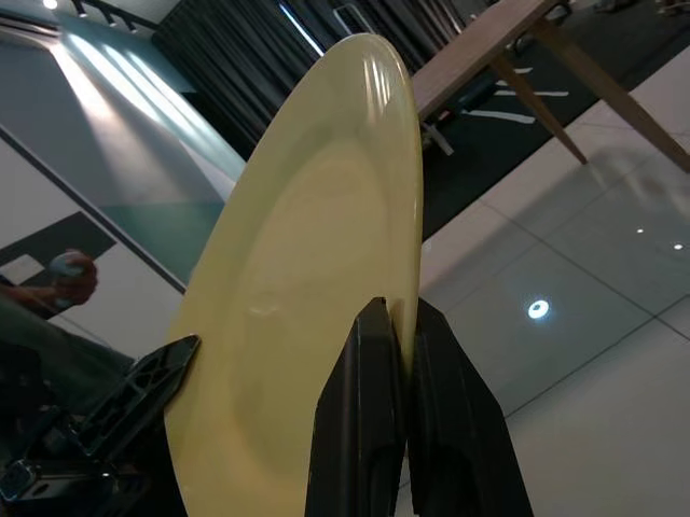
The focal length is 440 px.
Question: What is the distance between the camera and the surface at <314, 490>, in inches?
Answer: Close to 2.5 in.

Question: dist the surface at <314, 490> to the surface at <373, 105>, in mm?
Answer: Around 116 mm.

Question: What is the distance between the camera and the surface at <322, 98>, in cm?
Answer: It's about 18.2 cm away.

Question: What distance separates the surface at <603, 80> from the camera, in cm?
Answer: Maybe 103.6 cm.

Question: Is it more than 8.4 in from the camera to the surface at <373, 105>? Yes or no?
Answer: no

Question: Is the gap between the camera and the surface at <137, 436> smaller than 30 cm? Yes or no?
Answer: yes

